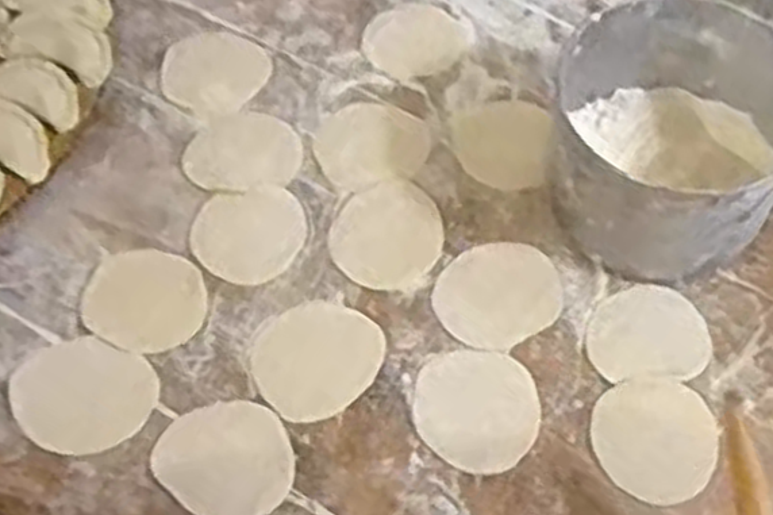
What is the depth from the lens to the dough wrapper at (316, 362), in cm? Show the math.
Edge pixels: (247, 360), (384, 360)
True size across the view ~ 7.7 cm
Size in the image = 384 - 247 = 137 px
Focal length ~ 1000 px
Depth = focal length * true size / size in the image = 1000 * 7.7 / 137 = 56.2 cm
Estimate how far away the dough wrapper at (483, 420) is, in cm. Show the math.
Edge pixels: (410, 412), (541, 412)
True size across the view ~ 7.3 cm
Size in the image = 541 - 410 = 131 px
Depth = focal length * true size / size in the image = 1000 * 7.3 / 131 = 55.7 cm
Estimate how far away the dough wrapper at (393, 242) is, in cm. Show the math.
Edge pixels: (327, 237), (444, 237)
True size across the view ~ 7.1 cm
Size in the image = 444 - 327 = 117 px
Depth = focal length * true size / size in the image = 1000 * 7.1 / 117 = 60.7 cm
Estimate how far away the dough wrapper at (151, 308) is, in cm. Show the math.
Edge pixels: (79, 301), (209, 301)
True size across the view ~ 7.4 cm
Size in the image = 209 - 79 = 130 px
Depth = focal length * true size / size in the image = 1000 * 7.4 / 130 = 56.9 cm
